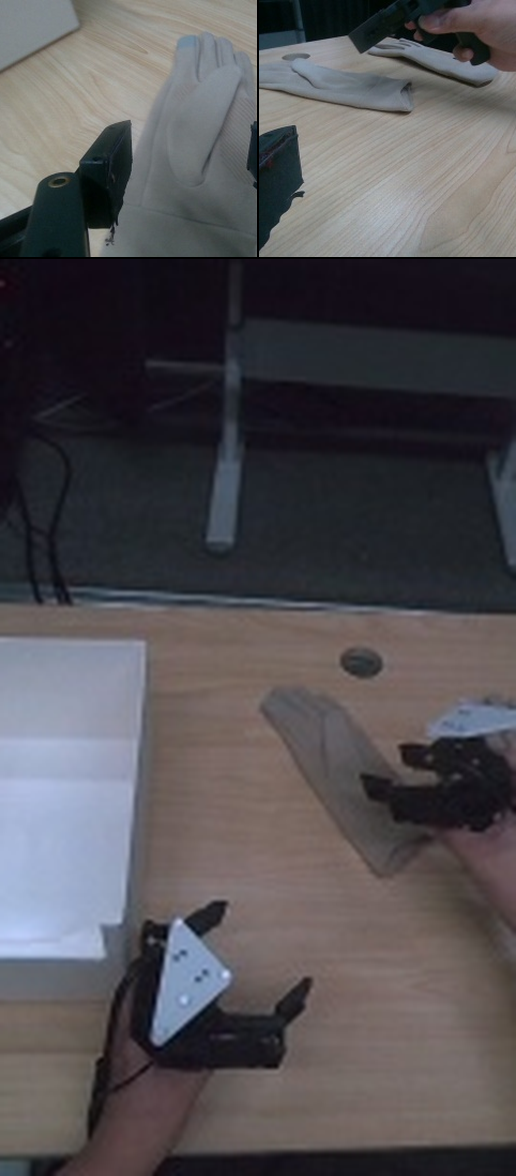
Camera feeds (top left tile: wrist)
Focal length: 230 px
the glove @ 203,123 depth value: 6.8 inches
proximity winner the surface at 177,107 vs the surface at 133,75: the surface at 177,107
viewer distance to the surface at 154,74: 9.0 inches
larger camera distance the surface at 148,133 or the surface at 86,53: the surface at 86,53
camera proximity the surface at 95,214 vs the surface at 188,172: the surface at 95,214
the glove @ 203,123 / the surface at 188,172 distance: 1.6 inches
